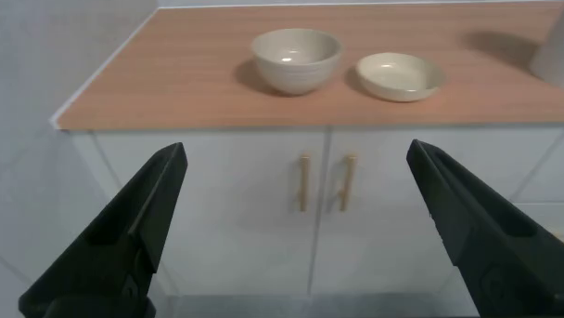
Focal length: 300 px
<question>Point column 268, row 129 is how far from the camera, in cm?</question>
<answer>45.4 centimeters</answer>
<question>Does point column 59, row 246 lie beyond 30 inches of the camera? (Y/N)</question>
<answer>N</answer>
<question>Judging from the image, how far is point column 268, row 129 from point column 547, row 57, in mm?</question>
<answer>522 millimeters</answer>
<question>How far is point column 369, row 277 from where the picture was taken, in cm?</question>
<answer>84.5 centimeters</answer>
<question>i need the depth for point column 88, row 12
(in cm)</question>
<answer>46.3 centimeters</answer>
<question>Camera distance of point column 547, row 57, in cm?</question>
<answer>54.5 centimeters</answer>
